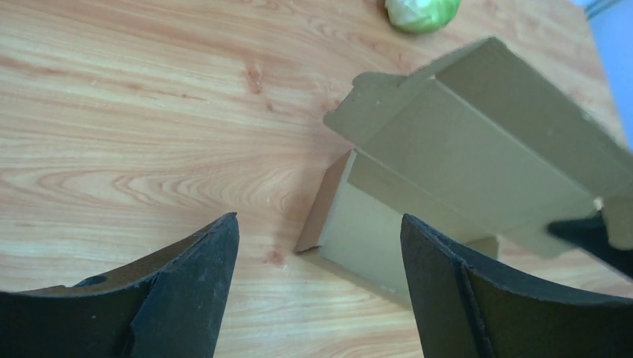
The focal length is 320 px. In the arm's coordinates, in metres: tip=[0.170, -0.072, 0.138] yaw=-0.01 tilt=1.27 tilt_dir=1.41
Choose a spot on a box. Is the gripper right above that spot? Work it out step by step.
Box: pixel (482, 156)
Where the gripper would land: (248, 252)
Gap right in the picture ≈ 0.141 m
Gap up in the picture ≈ 0.066 m
Picture right, in the arm's axes = (cos(yaw), sin(yaw)) = (cos(-0.01), sin(-0.01)) = (1.000, -0.010)
Picture up, in the arm's axes = (-sin(yaw), cos(yaw)) = (0.010, 1.000)
Move = gap right × picture right + gap up × picture up = 0.141 × (1.000, -0.010) + 0.066 × (0.010, 1.000) = (0.142, 0.065) m
Target = tip + move = (0.170, -0.072) + (0.142, 0.065) = (0.312, -0.007) m
Length of the move = √(0.142² + 0.065²) = 0.156 m
Lined up (within 0.02 m)? 0.156 ≥ 0.02, so no
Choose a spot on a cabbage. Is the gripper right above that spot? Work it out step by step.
Cabbage: pixel (418, 16)
Where the gripper would land: (248, 252)
Gap right in the picture ≈ 0.168 m
Gap up in the picture ≈ 0.283 m
Picture right, in the arm's axes = (cos(yaw), sin(yaw)) = (cos(-0.01), sin(-0.01)) = (1.000, -0.010)
Picture up, in the arm's axes = (-sin(yaw), cos(yaw)) = (0.010, 1.000)
Move = gap right × picture right + gap up × picture up = 0.168 × (1.000, -0.010) + 0.283 × (0.010, 1.000) = (0.171, 0.281) m
Target = tip + move = (0.170, -0.072) + (0.171, 0.281) = (0.341, 0.209) m
Length of the move = √(0.171² + 0.281²) = 0.329 m
Lined up (within 0.02 m)? 0.329 ≥ 0.02, so no
